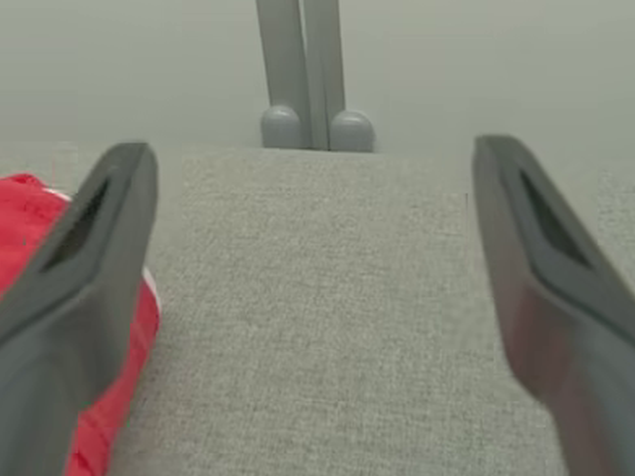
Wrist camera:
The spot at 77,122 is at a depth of 81.1 centimetres.
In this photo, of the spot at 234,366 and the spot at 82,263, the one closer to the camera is the spot at 82,263.
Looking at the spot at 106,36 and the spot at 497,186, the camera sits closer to the spot at 497,186.
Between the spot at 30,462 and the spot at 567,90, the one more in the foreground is the spot at 30,462.
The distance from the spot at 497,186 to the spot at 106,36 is 70.5 centimetres.
